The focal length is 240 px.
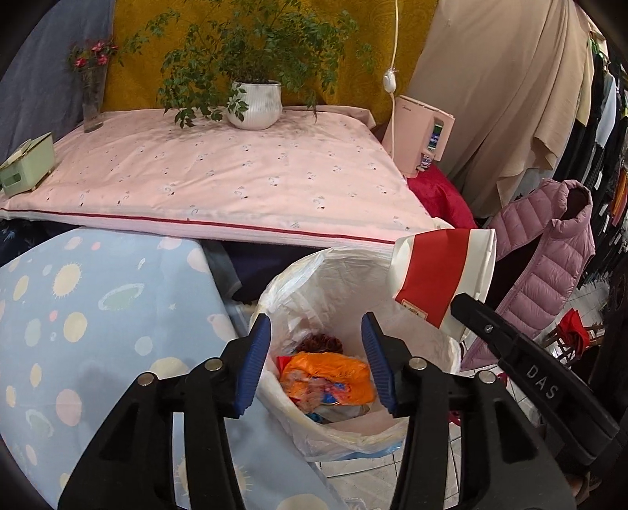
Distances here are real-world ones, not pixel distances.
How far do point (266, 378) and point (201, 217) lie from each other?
0.760 feet

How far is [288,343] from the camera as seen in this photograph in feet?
1.269

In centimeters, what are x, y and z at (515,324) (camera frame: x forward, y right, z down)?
(48.9, 56.9, 19.8)

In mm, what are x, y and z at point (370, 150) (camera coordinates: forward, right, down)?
(606, 151, -286)

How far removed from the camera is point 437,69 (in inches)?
22.19

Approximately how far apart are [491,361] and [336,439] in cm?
69.5

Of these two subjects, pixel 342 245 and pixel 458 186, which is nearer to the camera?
pixel 342 245

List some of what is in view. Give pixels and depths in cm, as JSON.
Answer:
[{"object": "pink-covered table", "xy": [220, 184], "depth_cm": 36.8}, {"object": "white bag", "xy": [338, 283], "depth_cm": 36.3}]

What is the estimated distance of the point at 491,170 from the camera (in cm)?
73.3

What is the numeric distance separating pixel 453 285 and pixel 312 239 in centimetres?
22.0

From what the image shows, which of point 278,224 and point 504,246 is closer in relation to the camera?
point 278,224

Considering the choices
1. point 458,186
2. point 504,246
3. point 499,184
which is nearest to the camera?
point 504,246

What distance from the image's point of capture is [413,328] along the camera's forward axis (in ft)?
1.101

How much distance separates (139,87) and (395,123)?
3.383 feet

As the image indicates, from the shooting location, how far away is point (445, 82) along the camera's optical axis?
1.968 ft

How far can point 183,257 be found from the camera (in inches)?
11.68

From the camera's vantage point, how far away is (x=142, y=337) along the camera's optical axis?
0.676ft

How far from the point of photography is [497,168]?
69.6 centimetres
